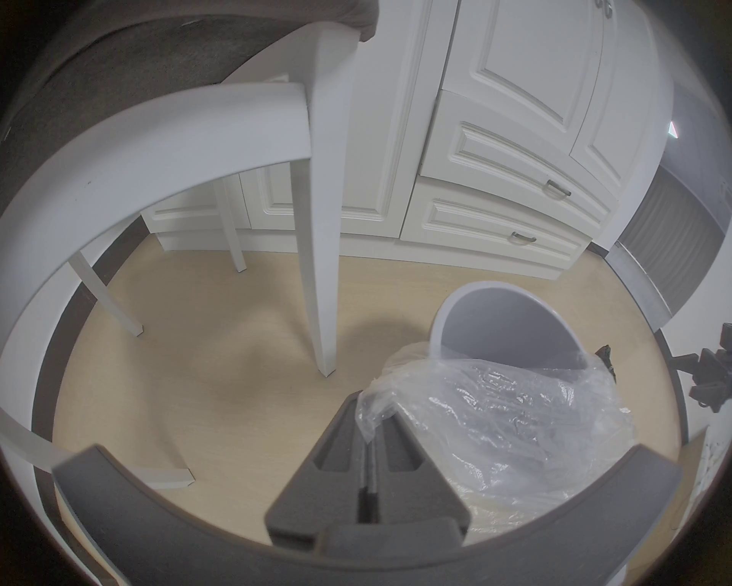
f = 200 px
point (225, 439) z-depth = 9.5 in
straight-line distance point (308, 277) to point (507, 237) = 24.2 in
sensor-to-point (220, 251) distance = 20.6 in
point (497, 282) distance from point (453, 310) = 3.3 in
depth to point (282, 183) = 15.4 in
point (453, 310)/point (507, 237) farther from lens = point (507, 237)
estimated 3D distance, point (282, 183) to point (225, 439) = 20.4 in
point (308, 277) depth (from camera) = 6.5 in
